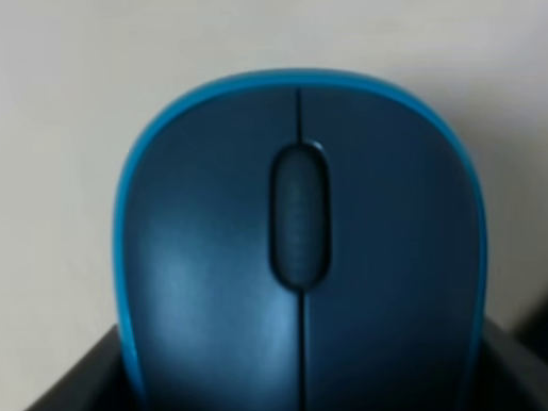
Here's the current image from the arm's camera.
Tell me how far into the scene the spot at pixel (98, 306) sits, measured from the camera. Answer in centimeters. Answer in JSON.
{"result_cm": 23.0}
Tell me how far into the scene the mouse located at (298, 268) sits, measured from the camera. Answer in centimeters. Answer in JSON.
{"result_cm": 9.0}
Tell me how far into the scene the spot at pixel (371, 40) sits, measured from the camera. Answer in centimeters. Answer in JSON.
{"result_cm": 20.8}
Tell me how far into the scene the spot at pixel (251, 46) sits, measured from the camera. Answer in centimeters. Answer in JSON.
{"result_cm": 20.7}
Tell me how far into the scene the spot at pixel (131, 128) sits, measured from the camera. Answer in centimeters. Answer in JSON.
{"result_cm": 21.4}
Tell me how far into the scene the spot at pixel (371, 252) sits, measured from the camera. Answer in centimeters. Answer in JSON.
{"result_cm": 9.2}
